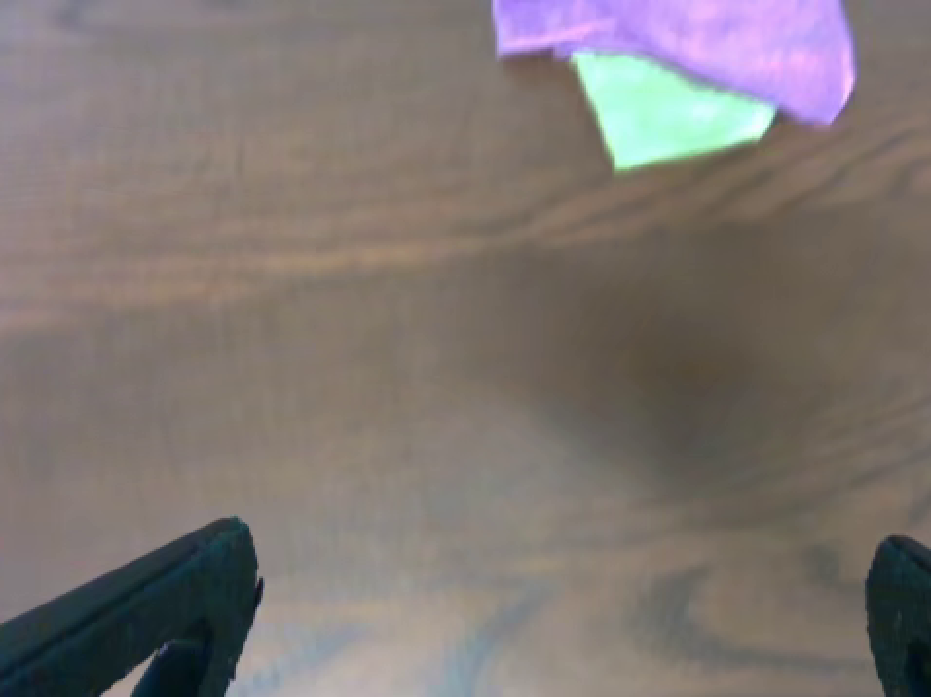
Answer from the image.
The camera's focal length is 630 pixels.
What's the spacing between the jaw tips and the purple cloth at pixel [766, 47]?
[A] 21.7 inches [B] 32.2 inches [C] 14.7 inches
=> [C]
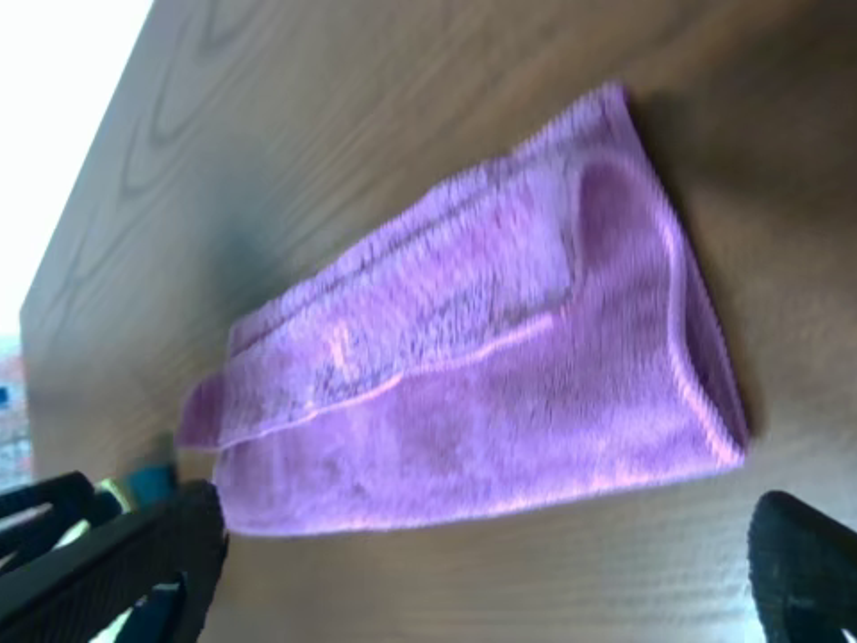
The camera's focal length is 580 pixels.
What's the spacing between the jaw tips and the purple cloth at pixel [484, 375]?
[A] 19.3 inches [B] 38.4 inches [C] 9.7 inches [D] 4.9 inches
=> [D]
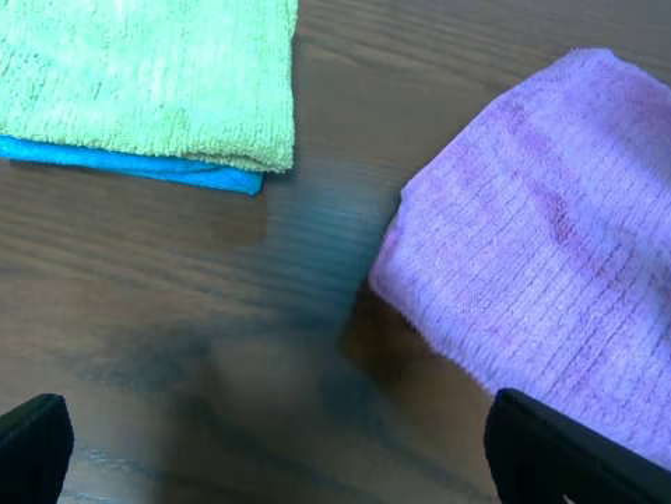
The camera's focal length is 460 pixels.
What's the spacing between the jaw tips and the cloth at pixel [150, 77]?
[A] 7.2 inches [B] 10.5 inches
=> [A]
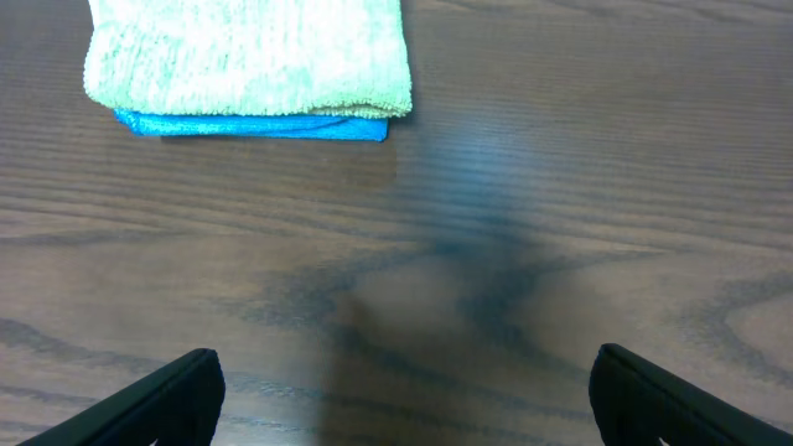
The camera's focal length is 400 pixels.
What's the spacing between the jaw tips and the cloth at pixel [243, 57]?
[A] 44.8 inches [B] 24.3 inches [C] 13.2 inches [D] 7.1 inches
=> [D]
